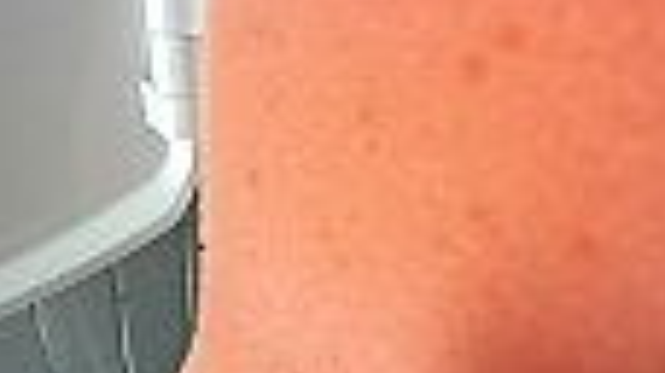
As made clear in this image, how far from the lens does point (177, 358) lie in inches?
27.57

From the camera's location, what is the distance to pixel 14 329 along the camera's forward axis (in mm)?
548

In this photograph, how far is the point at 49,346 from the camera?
0.581 meters

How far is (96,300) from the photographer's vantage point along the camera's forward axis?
59.0cm

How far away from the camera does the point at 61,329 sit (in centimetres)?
58.0

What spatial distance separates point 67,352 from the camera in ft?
1.958
